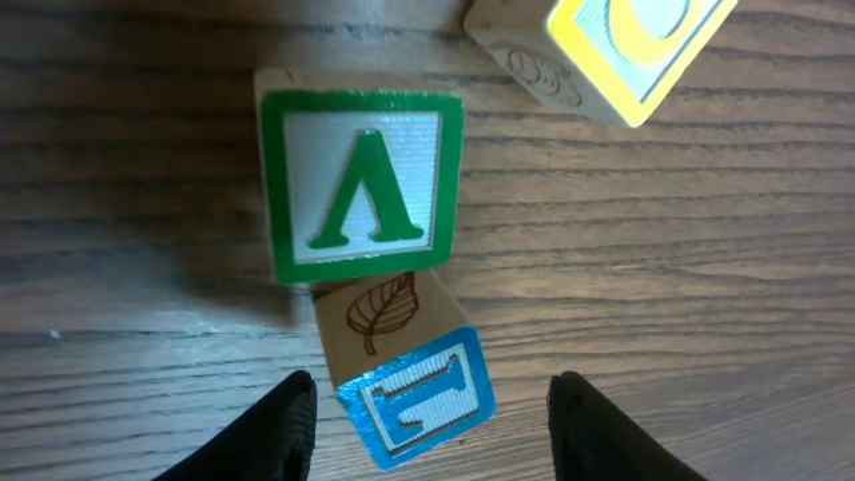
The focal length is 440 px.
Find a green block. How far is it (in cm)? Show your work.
Location: (361, 146)
Edge pixels: (265, 185), (457, 185)
Size in the image = 457 - 265 = 192 px
Actual size ≈ 2.9 cm
Depth = focal length * actual size / size in the image = 440 * 2.9 / 192 = 6.6 cm
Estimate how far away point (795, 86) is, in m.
0.133
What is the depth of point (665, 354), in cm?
17.1
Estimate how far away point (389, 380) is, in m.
0.085
